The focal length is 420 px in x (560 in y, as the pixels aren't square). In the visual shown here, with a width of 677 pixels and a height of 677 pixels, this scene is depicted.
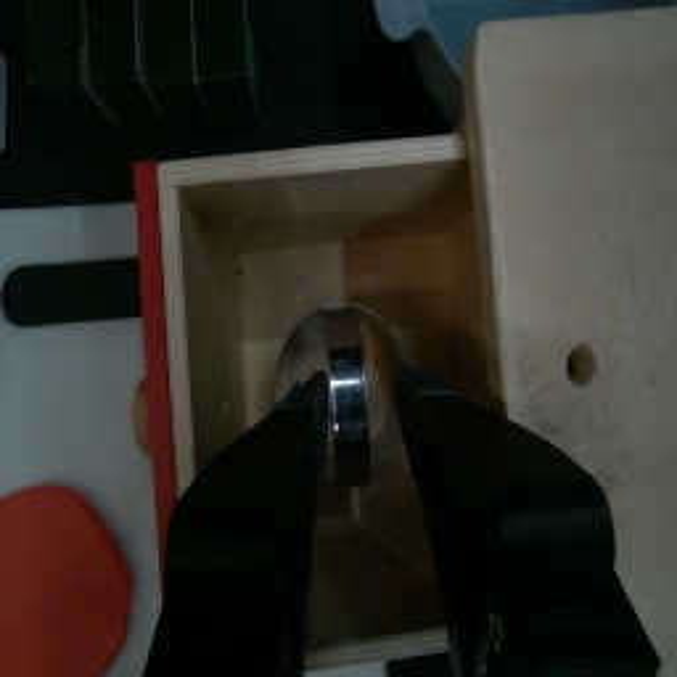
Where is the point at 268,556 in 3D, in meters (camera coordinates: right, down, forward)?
(-0.011, 0.028, 0.070)

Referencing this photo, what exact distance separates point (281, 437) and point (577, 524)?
0.060 metres

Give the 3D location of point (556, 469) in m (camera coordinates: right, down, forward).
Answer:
(0.042, 0.018, 0.078)

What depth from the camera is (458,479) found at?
8.9 centimetres

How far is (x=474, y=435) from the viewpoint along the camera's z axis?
3.63 inches

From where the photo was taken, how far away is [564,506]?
7.1cm

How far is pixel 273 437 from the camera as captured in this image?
3.76 inches

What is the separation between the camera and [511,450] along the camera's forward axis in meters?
0.085

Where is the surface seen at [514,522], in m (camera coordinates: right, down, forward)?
(0.031, 0.024, 0.071)

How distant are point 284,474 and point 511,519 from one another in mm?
42

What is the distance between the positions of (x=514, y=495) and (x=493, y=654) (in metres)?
0.024

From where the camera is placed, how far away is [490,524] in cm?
7.5

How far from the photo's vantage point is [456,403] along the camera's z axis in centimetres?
10.7

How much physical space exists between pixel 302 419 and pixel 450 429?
1.42 inches

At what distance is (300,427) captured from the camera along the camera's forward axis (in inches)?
3.97

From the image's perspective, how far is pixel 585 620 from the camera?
6.6 centimetres
